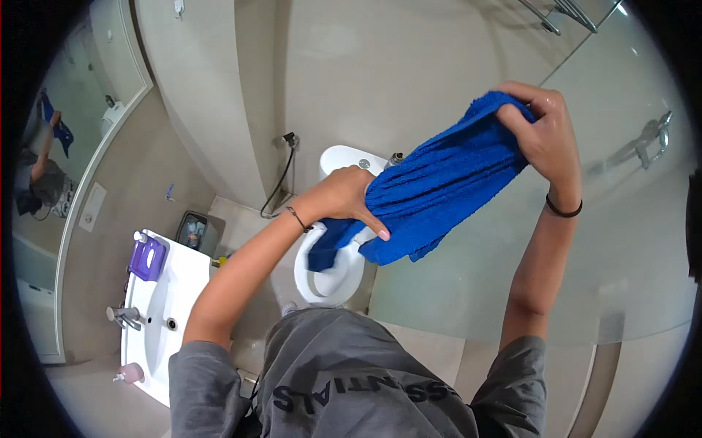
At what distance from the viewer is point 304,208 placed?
303 millimetres

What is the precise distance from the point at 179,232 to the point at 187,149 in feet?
1.66

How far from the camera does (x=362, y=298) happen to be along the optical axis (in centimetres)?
155.8

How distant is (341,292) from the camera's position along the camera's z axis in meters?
1.17

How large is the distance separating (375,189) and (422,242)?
0.337 feet

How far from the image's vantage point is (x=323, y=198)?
309 mm

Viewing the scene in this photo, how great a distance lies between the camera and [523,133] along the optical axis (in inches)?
5.60

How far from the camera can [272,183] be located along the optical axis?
1337mm

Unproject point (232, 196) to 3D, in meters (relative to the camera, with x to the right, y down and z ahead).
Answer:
(-0.833, -0.190, 1.309)

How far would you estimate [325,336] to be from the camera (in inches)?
13.84

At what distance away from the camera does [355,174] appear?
33.0cm

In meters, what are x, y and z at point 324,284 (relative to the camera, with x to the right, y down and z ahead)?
(-0.190, 0.326, 1.202)

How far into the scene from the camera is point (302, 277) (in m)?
1.09

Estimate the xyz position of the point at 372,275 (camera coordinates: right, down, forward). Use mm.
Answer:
(98, 360, 1588)
